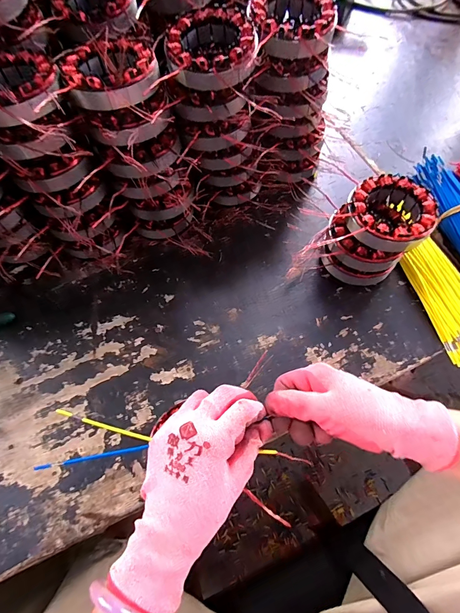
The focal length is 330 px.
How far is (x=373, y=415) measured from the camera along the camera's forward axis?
0.817 ft

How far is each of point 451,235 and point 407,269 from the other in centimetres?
7.9

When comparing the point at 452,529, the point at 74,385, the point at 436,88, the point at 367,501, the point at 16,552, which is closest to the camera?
the point at 16,552

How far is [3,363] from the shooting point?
0.361m

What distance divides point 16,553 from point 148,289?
27.7cm

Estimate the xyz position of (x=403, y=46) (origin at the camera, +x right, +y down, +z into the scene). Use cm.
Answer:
(33.1, -49.5, 61.9)

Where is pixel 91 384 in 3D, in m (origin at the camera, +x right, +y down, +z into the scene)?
(-0.149, 0.084, 0.349)

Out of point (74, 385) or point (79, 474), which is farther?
point (74, 385)

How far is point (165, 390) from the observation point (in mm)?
346

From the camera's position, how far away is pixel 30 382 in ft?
1.149

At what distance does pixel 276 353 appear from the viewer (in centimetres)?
36.2

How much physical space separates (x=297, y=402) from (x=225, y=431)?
0.222ft

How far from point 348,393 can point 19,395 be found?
0.328 meters

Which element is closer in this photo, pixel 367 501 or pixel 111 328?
pixel 111 328

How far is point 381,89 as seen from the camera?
56.3 cm

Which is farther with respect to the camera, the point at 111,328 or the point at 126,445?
the point at 111,328

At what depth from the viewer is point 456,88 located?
58.3 cm

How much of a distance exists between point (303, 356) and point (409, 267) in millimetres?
173

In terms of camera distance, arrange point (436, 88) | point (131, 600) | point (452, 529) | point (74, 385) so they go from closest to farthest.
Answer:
1. point (131, 600)
2. point (74, 385)
3. point (452, 529)
4. point (436, 88)

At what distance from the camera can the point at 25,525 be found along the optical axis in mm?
288

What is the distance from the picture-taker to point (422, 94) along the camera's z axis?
0.569 m

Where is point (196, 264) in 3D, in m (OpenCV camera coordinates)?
(-0.042, -0.054, 0.417)

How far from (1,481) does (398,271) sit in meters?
0.487
